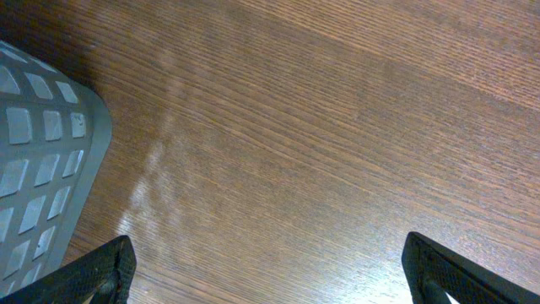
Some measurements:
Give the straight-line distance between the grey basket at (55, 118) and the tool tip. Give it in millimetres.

171

